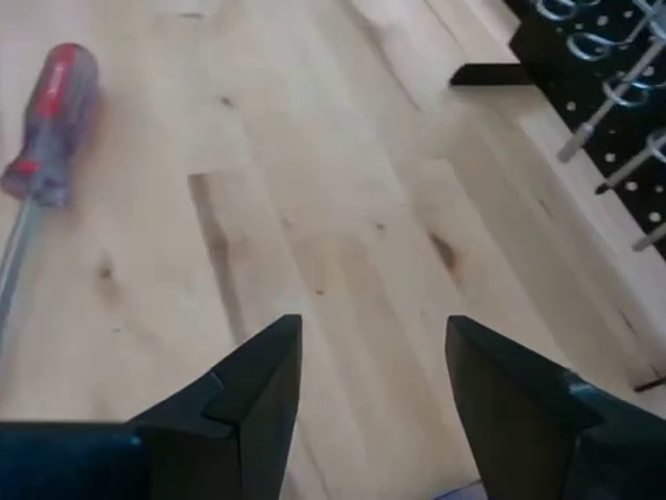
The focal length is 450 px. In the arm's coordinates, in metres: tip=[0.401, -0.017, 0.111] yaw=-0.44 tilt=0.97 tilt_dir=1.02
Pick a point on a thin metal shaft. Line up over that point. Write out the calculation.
Thin metal shaft: at (583, 134)
Where the gripper would land: (316, 433)
Offset right in the image ≈ 0.167 m
Offset up in the image ≈ 0.185 m
Image right, in the arm's axes = (cos(yaw), sin(yaw)) = (cos(-0.44), sin(-0.44)) = (0.905, -0.426)
Image up, in the arm's axes = (-sin(yaw), cos(yaw)) = (0.426, 0.905)
Move = offset right × image right + offset up × image up = 0.167 × (0.905, -0.426) + 0.185 × (0.426, 0.905) = (0.230, 0.096) m
Goal = tip + move = (0.401, -0.017) + (0.230, 0.096) = (0.631, 0.079) m
Distance to move = √(0.230² + 0.096²) = 0.249 m
Lined up before moving (within 0.02 m)? 0.249 ≥ 0.02, so no
